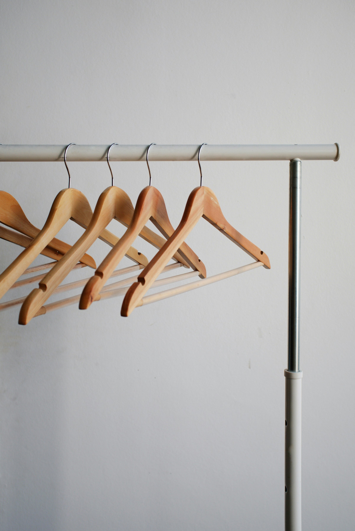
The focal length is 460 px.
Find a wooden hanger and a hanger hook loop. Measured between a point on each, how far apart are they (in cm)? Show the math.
Wooden hanger: pixel (96, 225), depth ~ 69.0 cm
Hanger hook loop: pixel (65, 161), depth ~ 74.2 cm
Gap across the image ~ 12.3 cm
Depth gap = 74.2 - 69.0 = 5.2 cm
Distance = sqrt(gap across the image**2 + depth gap**2) = sqrt(12.3**2 + 5.2**2) = 13.4 cm
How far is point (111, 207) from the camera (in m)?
0.715
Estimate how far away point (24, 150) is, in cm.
73.5
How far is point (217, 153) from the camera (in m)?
0.728
